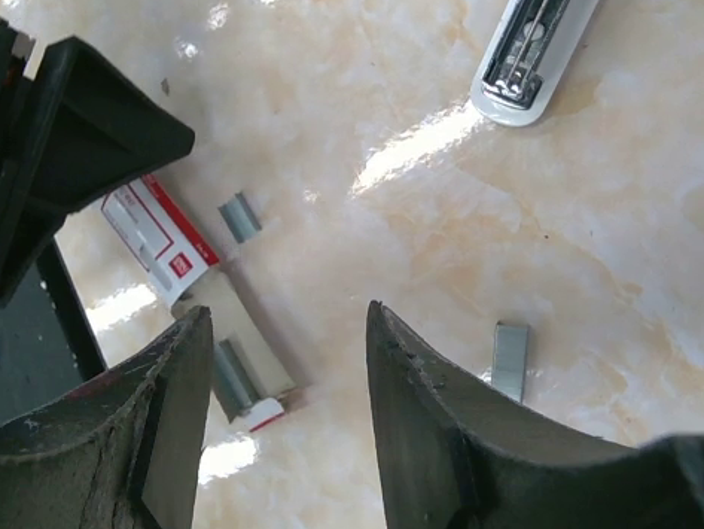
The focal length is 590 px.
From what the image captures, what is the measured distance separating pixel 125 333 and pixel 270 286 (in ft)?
0.325

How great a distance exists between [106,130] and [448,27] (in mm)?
145

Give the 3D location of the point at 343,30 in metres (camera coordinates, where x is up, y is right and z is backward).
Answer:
(0.103, -0.004, -0.253)

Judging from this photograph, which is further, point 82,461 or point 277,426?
point 277,426

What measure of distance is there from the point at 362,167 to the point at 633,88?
109 mm

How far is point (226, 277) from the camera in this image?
29.3cm

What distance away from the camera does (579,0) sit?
21.0cm

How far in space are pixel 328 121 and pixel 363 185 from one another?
0.034m

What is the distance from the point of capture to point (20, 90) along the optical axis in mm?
203

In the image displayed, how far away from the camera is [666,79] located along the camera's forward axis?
216mm

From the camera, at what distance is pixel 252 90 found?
10.73 inches

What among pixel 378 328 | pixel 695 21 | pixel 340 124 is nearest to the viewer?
pixel 378 328

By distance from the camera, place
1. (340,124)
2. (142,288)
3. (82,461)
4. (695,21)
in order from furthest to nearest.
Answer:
(142,288) → (340,124) → (695,21) → (82,461)

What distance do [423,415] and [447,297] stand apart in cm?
17.3

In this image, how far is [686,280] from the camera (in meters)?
0.224

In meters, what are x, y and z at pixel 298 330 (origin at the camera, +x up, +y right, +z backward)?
(-0.032, -0.026, -0.283)

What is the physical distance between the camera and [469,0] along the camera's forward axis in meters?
0.234

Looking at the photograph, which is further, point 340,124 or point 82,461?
point 340,124

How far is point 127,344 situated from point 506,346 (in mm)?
206

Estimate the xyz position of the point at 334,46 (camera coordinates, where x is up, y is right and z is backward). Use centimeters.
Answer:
(9.7, -0.8, -25.6)

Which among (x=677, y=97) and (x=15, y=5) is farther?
(x=15, y=5)

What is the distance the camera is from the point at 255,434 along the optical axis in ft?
0.989

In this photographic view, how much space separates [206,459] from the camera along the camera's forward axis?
1.034ft
